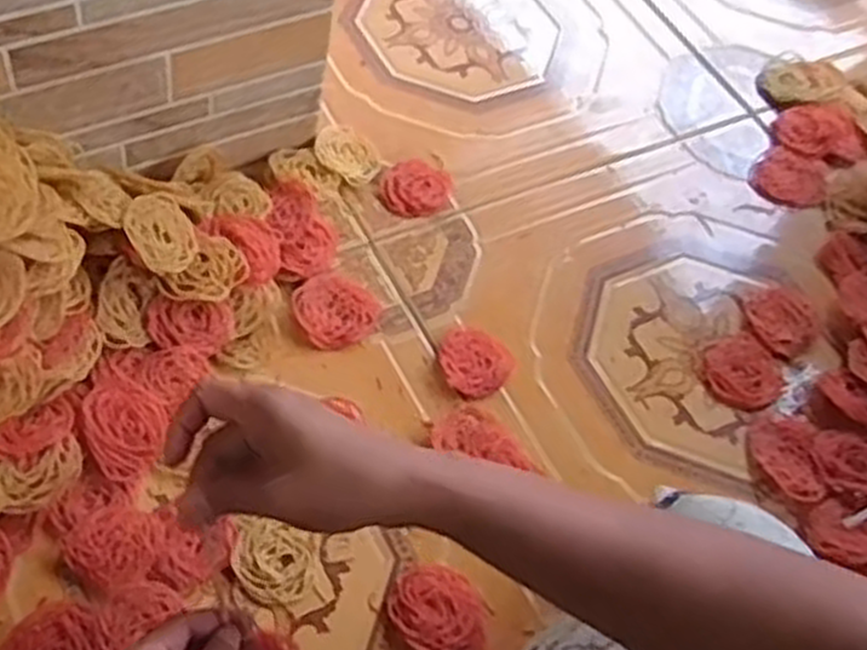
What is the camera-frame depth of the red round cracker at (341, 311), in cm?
72.2
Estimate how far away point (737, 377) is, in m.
0.72
